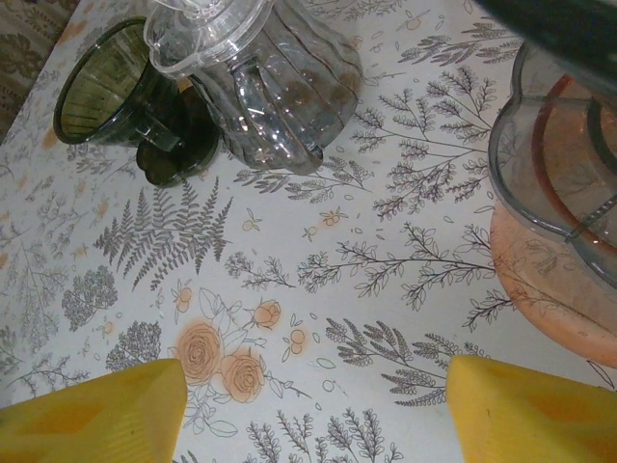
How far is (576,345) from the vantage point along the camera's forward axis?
0.152 metres

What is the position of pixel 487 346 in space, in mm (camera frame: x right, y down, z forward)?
(80, 52, 170)

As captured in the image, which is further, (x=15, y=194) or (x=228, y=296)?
(x=15, y=194)

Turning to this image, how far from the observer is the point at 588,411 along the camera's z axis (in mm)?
67

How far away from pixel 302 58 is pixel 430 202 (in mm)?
106

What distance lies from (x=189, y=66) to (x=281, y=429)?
0.194 m

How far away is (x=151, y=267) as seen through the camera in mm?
295

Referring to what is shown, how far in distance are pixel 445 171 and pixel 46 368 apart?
0.349 metres

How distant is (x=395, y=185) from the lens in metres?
0.220

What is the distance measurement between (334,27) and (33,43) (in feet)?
1.947

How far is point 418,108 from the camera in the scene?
0.757 ft

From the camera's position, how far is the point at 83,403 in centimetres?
7.0

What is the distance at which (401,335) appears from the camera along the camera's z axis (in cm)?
18.9

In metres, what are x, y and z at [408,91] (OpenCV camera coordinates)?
(0.062, -0.089, 0.239)

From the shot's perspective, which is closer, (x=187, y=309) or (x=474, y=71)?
(x=474, y=71)

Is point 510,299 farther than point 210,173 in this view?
No

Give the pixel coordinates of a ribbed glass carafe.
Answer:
(281, 86)

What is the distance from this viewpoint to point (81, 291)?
0.327m

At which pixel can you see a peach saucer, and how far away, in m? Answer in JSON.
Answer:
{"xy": [540, 288], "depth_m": 0.164}
